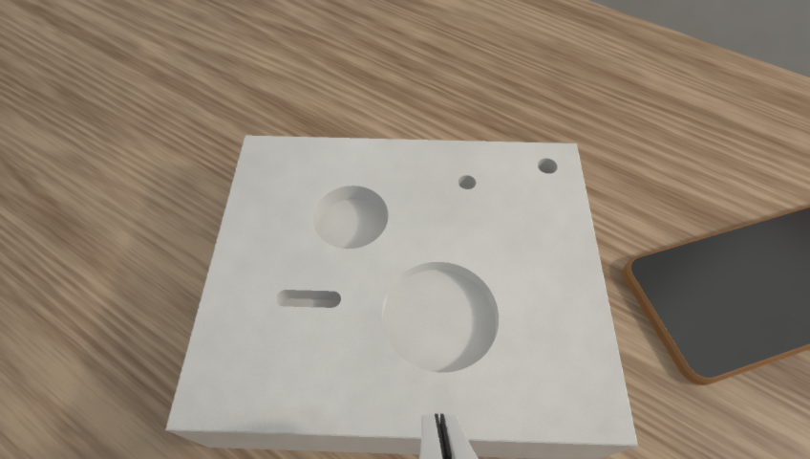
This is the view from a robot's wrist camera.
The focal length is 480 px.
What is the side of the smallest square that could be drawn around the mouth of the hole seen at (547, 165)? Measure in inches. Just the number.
0.4
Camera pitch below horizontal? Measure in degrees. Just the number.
59
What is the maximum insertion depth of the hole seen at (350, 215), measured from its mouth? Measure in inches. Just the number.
0.5
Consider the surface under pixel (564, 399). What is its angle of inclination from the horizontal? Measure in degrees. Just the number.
0
